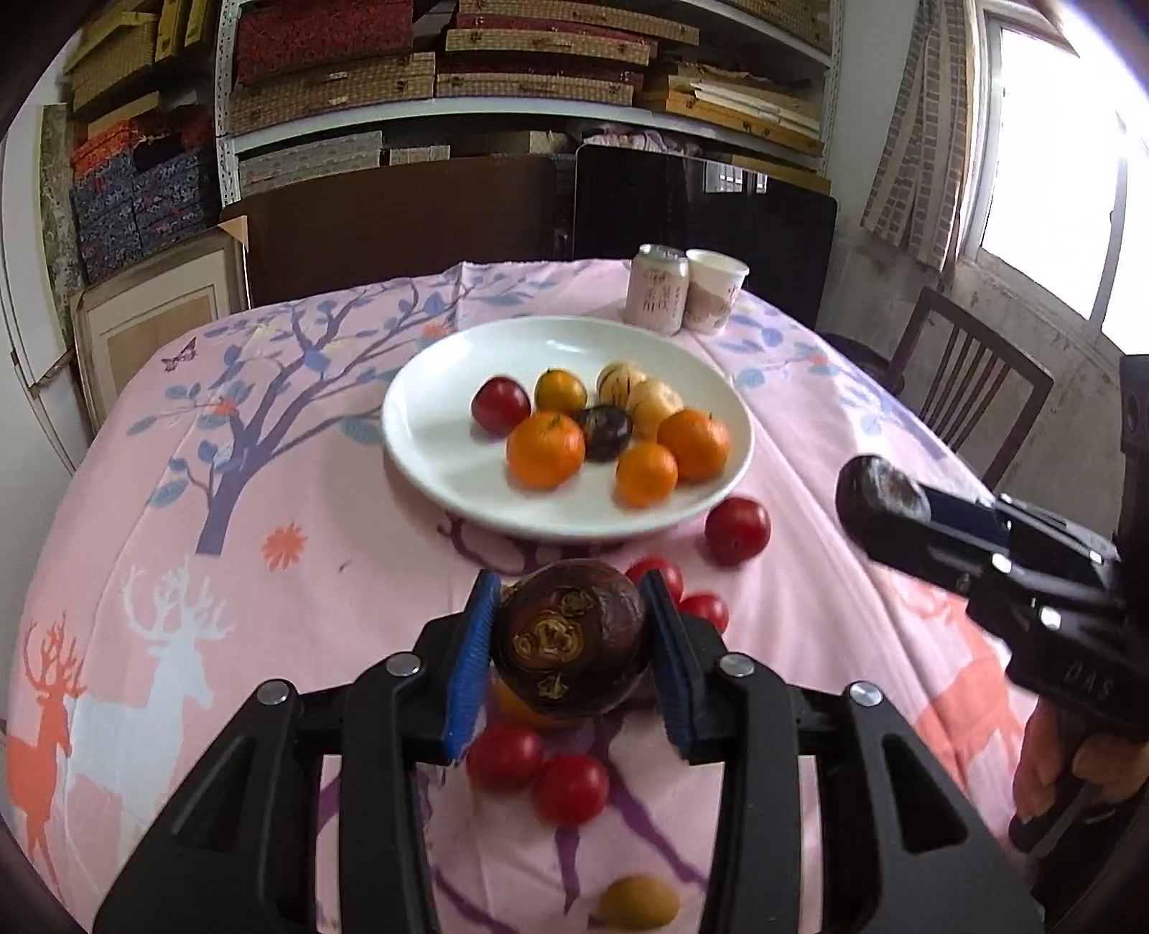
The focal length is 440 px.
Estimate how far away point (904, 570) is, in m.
0.109
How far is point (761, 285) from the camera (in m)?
1.245
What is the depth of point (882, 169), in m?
0.900
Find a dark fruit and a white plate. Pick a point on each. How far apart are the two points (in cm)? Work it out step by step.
Dark fruit: at (500, 403), depth ≈ 27.8 cm
White plate: at (436, 445), depth ≈ 28.4 cm
Offset across the image ≈ 5.1 cm
Depth offset = 28.4 - 27.8 = 0.6 cm
Total distance = √(offset across the image² + depth offset²) = √(5.1² + 0.6²) = 5.1 cm
